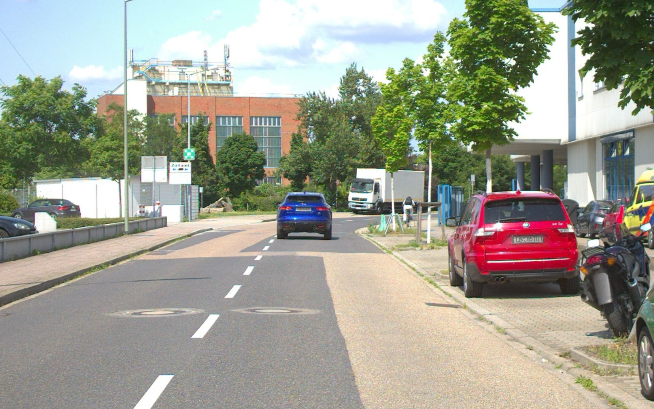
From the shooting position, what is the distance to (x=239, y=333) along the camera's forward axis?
1565 cm

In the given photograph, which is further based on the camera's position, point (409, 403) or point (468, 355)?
point (468, 355)

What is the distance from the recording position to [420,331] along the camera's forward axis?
53.6 ft

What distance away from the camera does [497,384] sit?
11.6m

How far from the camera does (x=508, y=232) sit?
21272 millimetres

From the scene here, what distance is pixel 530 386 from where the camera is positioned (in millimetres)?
11527

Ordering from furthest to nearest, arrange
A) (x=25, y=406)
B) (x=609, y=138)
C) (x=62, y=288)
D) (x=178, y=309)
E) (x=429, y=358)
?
(x=609, y=138), (x=62, y=288), (x=178, y=309), (x=429, y=358), (x=25, y=406)

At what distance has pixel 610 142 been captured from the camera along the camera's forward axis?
58.9 metres

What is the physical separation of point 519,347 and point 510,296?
7.25m

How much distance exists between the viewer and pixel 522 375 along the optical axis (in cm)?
1230

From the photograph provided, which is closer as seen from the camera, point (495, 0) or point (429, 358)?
point (429, 358)

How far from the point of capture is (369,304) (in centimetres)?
2039

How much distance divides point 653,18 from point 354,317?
721 cm

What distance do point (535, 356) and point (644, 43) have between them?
3.62 meters

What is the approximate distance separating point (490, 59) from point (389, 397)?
15928 millimetres

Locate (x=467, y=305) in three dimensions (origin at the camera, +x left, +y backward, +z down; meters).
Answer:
(-2.20, -21.14, 1.56)

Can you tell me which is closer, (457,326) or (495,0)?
(457,326)

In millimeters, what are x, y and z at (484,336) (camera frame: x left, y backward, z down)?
(-1881, -16125, 1566)

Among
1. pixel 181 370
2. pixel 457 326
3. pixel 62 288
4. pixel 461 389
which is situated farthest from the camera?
pixel 62 288

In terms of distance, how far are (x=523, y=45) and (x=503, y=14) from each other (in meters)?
0.70

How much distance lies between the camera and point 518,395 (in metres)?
11.0

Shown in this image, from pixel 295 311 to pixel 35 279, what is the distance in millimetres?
8460

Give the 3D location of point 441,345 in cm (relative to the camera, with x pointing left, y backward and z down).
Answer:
(-125, -1481, 153)
